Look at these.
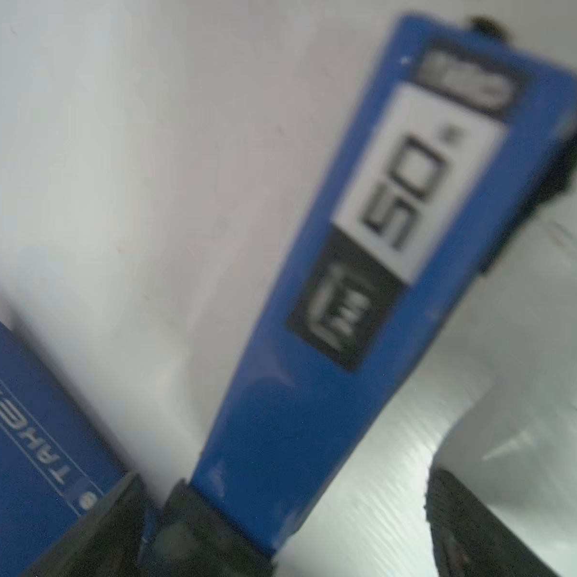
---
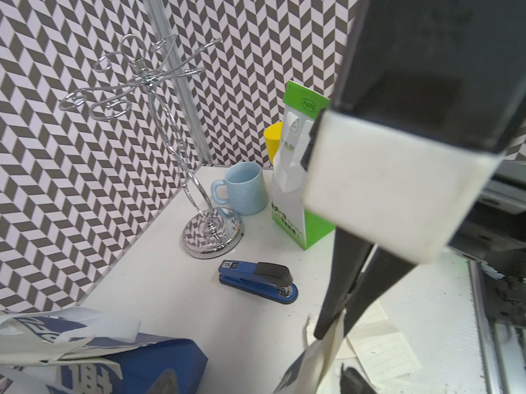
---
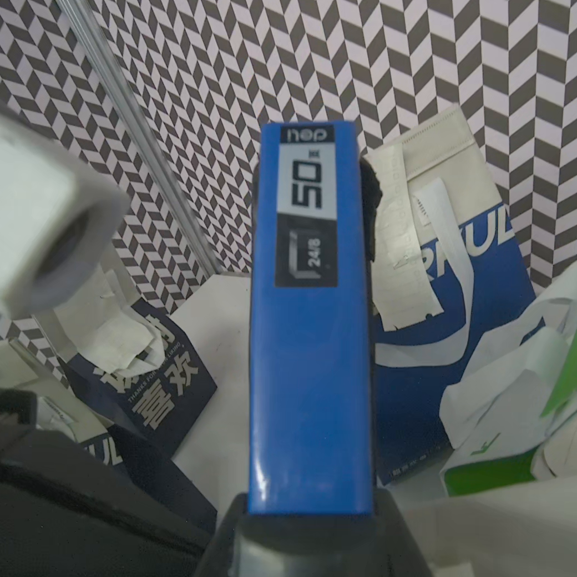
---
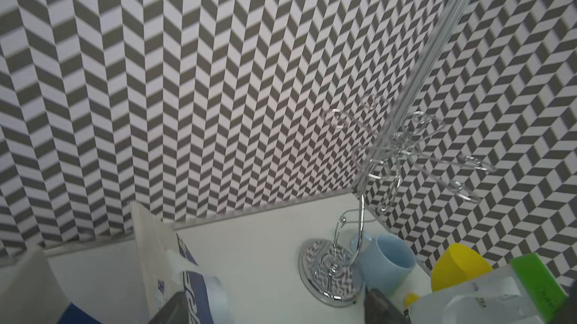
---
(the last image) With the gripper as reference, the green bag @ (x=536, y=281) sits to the right.
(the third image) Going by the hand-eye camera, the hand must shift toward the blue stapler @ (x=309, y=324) up.
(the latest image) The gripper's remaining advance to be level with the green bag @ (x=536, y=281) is 15.1 cm.
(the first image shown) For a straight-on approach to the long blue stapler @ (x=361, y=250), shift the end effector 1.2 cm right and 6.9 cm up.
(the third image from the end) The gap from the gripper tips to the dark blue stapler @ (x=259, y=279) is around 35.8 cm.
